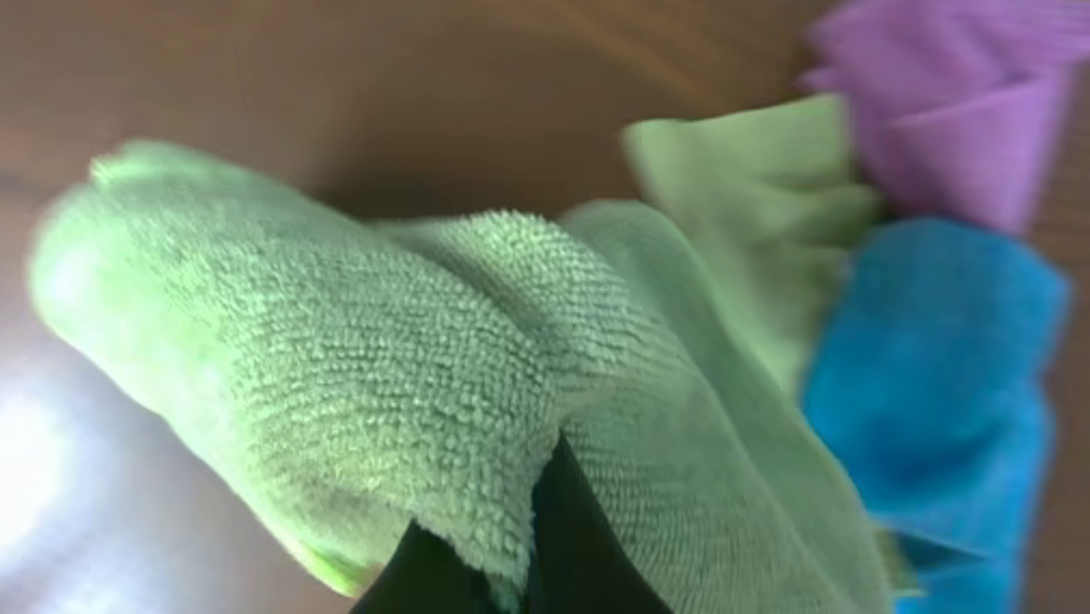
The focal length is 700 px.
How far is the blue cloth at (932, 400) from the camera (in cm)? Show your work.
Real size ≈ 15.7 cm
Endpoints: (902, 535), (971, 226)
Apparent size = √((971 − 902)² + (535 − 226)²) = 317 px
Distance from the camera = focal length × real size ÷ apparent size = 700 × 15.7 ÷ 317 = 34.7 cm
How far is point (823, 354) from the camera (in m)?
0.34
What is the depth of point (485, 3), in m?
0.39
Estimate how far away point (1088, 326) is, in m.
0.42
